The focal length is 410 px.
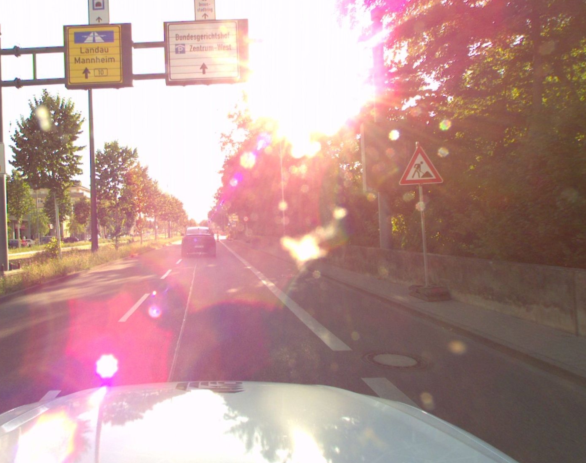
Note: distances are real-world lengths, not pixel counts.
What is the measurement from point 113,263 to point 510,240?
15.7 metres

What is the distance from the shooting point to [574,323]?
5934mm

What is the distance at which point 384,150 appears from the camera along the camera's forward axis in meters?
12.1

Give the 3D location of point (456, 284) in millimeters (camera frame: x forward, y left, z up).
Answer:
(8246, -2809, -953)

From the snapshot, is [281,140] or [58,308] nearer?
[58,308]

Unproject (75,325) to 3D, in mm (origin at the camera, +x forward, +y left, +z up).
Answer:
(6070, 3550, -1537)

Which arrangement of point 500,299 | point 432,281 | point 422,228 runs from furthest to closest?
1. point 422,228
2. point 432,281
3. point 500,299

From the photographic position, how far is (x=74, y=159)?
1554cm

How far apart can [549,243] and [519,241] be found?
53 cm

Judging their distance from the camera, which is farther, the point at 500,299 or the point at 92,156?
the point at 92,156

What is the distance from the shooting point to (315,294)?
9.71 meters

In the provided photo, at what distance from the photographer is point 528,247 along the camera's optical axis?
311 inches

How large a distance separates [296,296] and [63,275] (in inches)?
303

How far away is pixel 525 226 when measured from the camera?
769 centimetres

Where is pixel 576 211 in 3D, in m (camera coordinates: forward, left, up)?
(7.07, -4.01, 0.30)

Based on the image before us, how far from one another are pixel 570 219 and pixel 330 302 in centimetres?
397

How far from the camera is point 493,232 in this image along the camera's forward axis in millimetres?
8641

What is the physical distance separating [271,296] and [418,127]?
8.19m

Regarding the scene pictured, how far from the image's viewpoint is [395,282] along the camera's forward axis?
10629mm

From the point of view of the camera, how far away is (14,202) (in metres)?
31.2

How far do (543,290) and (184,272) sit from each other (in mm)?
10608

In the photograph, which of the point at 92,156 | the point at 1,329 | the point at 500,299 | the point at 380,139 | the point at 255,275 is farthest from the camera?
the point at 92,156

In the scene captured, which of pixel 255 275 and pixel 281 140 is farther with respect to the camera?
pixel 281 140
